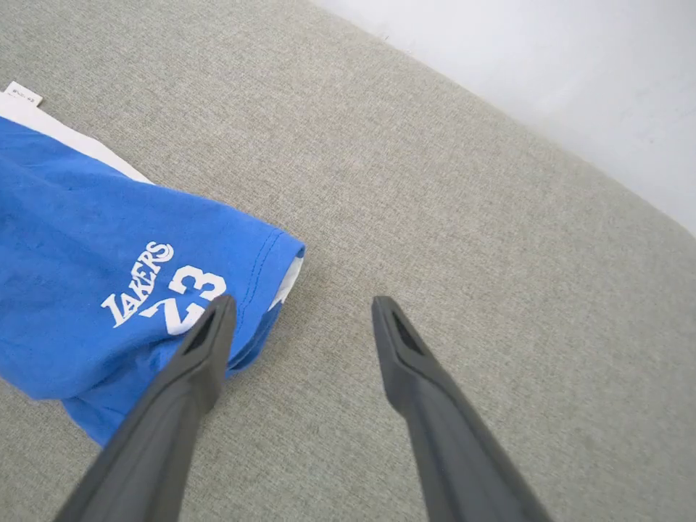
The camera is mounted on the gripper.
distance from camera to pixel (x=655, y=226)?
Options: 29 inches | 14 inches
14 inches
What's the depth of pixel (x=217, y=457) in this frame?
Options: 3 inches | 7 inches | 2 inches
7 inches
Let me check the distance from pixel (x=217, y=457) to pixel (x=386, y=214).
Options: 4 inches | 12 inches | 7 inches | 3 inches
7 inches
